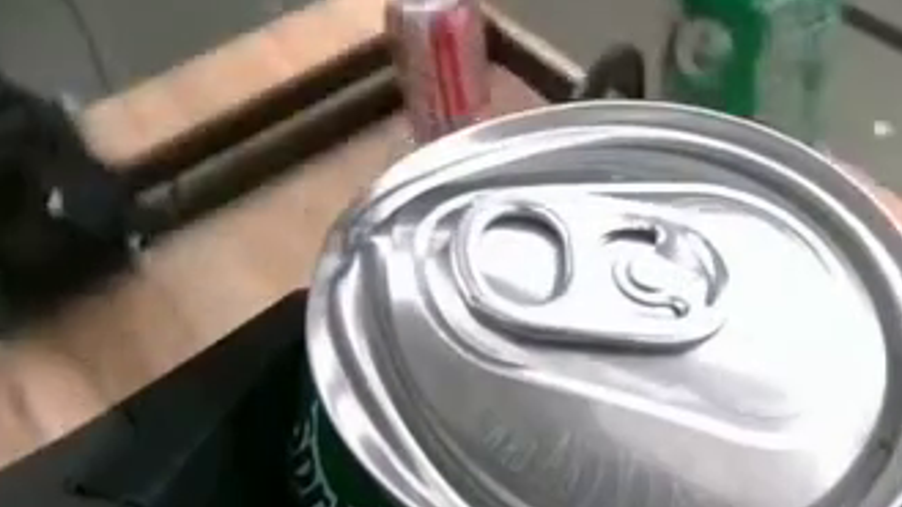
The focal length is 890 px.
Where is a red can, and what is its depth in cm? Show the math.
Location: (434, 23)
Edge pixels: (397, 59), (482, 40)
Apparent size = √((482 − 397)² + (59 − 40)²) = 87 px
Physical size ≈ 6.2 cm
Distance = focal length × physical size / apparent size = 890 × 6.2 / 87 = 63.4 cm
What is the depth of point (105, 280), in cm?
61.2
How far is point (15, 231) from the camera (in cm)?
56.0
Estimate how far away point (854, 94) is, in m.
1.973
